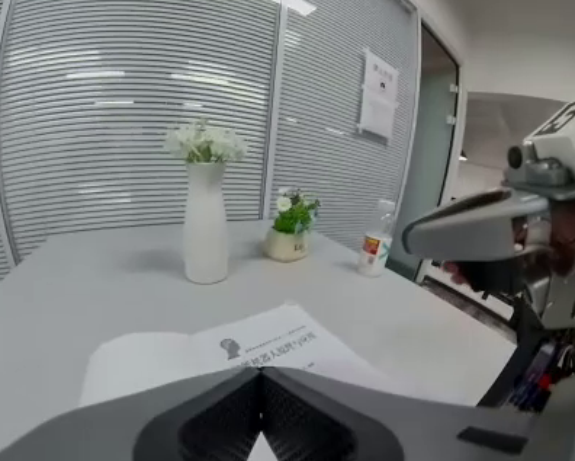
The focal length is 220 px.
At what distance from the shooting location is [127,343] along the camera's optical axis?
0.770 ft

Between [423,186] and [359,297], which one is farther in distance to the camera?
[423,186]

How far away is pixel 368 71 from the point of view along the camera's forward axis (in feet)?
3.74

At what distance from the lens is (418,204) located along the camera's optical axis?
230.0cm

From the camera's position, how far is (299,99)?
98.7 cm

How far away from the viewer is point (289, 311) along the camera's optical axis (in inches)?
13.51

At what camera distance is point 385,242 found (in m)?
0.53

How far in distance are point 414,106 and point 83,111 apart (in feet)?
6.37

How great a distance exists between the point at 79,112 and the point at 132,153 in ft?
0.83

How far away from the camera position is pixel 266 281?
0.47m

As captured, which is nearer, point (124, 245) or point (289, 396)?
point (289, 396)

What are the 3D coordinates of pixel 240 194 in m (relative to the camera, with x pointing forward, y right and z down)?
(0.966, -0.209, -0.166)

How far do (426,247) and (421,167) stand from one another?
2.60 meters

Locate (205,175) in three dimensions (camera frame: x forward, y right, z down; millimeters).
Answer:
(374, -145, -102)

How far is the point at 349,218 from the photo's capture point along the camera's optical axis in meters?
1.40

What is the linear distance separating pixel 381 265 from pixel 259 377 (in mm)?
518

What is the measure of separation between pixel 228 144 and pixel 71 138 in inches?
27.39

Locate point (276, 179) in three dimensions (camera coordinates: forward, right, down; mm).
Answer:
(1044, -50, -244)

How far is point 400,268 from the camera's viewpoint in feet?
8.37

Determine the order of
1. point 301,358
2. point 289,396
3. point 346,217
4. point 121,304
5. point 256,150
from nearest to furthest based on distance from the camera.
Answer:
point 289,396 → point 301,358 → point 121,304 → point 256,150 → point 346,217

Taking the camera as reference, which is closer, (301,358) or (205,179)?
(301,358)

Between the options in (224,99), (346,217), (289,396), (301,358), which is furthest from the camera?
(346,217)

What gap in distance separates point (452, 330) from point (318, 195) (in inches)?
37.44
